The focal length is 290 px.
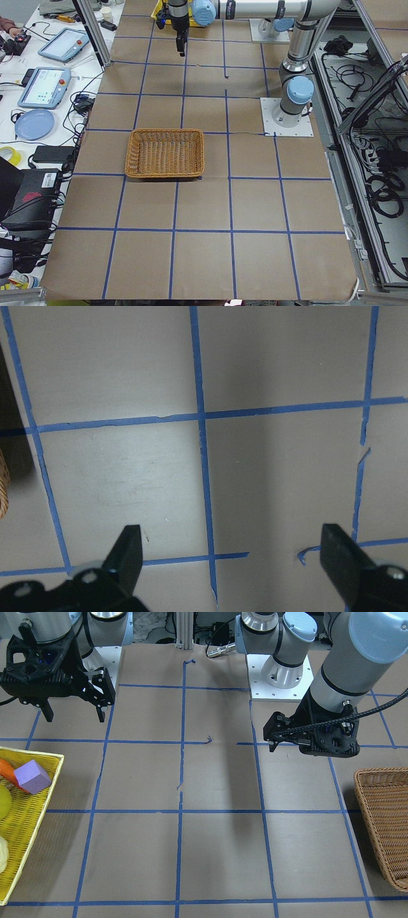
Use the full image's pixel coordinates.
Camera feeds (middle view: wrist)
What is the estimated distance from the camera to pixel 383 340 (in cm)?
40.7

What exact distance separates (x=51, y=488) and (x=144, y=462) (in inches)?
5.75

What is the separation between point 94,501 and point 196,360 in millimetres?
257

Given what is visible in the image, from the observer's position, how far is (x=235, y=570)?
0.483 m

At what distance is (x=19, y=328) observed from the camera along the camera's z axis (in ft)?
1.266

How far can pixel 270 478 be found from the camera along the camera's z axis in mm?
446

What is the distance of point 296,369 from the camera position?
0.412 m

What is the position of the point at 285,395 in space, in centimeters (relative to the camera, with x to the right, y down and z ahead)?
(11.1, -8.9, 41.9)

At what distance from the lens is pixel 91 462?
434mm

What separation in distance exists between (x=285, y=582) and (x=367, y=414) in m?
0.293

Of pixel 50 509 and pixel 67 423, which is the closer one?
pixel 67 423

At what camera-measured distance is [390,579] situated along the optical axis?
9.6 cm

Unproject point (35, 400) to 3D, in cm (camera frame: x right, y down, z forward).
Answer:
(-23.8, -8.1, 40.9)

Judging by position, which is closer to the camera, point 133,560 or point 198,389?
point 133,560

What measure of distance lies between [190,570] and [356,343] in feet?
1.382

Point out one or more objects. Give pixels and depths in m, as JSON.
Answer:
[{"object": "wicker basket", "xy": [3, 486], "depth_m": 0.381}]

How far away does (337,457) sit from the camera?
0.442 meters

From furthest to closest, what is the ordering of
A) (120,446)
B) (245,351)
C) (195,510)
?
1. (195,510)
2. (120,446)
3. (245,351)
